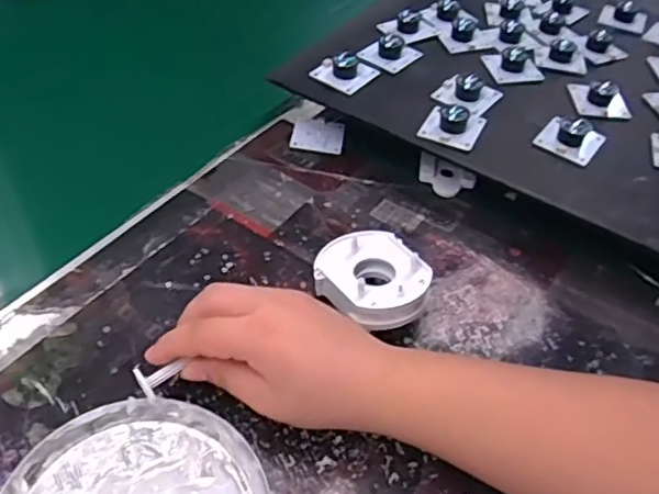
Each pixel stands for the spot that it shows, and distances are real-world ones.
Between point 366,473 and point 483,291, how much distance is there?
15.5cm

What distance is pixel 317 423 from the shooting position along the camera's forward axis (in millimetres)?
326

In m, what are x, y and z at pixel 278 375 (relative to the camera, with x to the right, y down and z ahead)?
(-0.025, 0.064, 0.322)

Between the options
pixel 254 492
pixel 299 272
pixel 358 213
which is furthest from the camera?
pixel 358 213

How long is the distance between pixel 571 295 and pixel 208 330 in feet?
0.825

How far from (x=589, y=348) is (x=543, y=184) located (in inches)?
4.70

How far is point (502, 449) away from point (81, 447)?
215mm

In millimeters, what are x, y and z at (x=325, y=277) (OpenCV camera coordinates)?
(-2, 18, 394)

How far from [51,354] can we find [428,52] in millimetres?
397

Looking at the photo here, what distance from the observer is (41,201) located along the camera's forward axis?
0.930 meters

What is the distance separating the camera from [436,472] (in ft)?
1.126

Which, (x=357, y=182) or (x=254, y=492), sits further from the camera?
(x=357, y=182)

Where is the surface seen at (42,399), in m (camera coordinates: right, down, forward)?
(-0.159, 0.084, 0.360)

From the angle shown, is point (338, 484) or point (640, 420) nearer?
point (640, 420)

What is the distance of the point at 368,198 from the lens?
496 mm

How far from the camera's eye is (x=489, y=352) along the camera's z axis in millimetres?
402

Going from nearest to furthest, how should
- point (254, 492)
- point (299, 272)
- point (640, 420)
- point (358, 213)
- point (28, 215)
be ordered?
1. point (640, 420)
2. point (254, 492)
3. point (299, 272)
4. point (358, 213)
5. point (28, 215)

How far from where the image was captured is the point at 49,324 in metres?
0.394

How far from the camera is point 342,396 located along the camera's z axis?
0.321 m

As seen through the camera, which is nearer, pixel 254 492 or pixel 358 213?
pixel 254 492

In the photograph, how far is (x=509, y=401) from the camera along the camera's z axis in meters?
0.309

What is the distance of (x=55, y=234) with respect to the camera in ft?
3.167

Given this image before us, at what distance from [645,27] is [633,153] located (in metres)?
0.231
